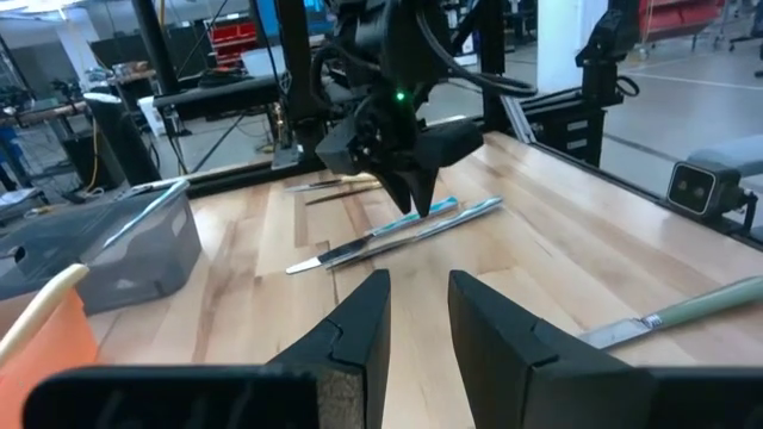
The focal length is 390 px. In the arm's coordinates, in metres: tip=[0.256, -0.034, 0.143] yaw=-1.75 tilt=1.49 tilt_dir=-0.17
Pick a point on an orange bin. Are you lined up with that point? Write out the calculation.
Orange bin: pixel (62, 346)
Where the gripper would land if lowered straight down: below the picture
Offset right in the picture ≈ -0.288 m
Offset up in the picture ≈ 0.142 m
Picture right, in the arm's axes = (cos(yaw), sin(yaw)) = (cos(-1.75), sin(-1.75)) = (-0.178, -0.984)
Picture up, in the arm's axes = (-sin(yaw), cos(yaw)) = (0.984, -0.178)
Move = offset right × picture right + offset up × picture up = -0.288 × (-0.178, -0.984) + 0.142 × (0.984, -0.178) = (0.191, 0.258) m
Target = tip + move = (0.256, -0.034) + (0.191, 0.258) = (0.447, 0.224) m
Distance to move = √(0.191² + 0.258²) = 0.321 m
Lined up (within 0.02 m)? 0.321 ≥ 0.02, so no
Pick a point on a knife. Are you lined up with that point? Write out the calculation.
Knife: pixel (743, 292)
Where the gripper would land if lowered straight down: below the picture
Offset right in the picture ≈ 0.236 m
Offset up in the picture ≈ 0.143 m
Picture right, in the arm's axes = (cos(yaw), sin(yaw)) = (cos(-1.75), sin(-1.75)) = (-0.178, -0.984)
Picture up, in the arm's axes = (-sin(yaw), cos(yaw)) = (0.984, -0.178)
Move = offset right × picture right + offset up × picture up = 0.236 × (-0.178, -0.984) + 0.143 × (0.984, -0.178) = (0.099, -0.258) m
Target = tip + move = (0.256, -0.034) + (0.099, -0.258) = (0.355, -0.292) m
Distance to move = √(0.099² + (-0.258)²) = 0.276 m
Lined up (within 0.02 m)? 0.276 ≥ 0.02, so no
